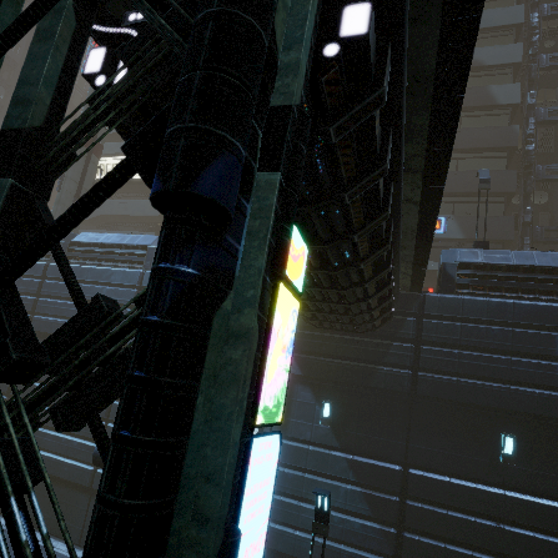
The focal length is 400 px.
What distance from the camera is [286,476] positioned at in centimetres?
1389

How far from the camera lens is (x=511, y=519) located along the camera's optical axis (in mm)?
11973

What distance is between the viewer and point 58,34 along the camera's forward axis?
396 centimetres

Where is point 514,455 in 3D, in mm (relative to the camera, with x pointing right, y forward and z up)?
(7200, 12563, -5460)

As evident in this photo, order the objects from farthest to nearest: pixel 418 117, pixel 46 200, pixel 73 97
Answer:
pixel 73 97
pixel 418 117
pixel 46 200

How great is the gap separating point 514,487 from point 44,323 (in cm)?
2038

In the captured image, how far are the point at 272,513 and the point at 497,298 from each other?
422 inches

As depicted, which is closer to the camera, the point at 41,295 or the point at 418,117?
the point at 418,117

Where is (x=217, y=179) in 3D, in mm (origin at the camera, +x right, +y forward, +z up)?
(-290, 1859, 455)

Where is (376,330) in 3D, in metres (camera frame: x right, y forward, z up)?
(3.29, 13.95, -1.81)

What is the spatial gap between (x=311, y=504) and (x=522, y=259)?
449 inches

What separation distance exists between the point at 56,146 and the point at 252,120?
2535mm

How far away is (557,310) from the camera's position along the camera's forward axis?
44.1 feet

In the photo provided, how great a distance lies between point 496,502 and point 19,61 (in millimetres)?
65460

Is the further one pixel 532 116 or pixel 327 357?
pixel 532 116

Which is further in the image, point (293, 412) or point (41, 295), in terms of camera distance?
point (41, 295)

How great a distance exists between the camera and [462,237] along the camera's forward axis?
24564mm

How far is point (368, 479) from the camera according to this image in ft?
43.4

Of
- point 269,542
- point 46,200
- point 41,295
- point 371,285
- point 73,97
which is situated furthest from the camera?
point 73,97

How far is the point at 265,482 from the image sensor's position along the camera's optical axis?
3.34 m

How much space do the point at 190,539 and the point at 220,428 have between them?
627mm

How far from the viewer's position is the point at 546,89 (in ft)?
96.3

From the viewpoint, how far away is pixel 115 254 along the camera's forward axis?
19.8 meters
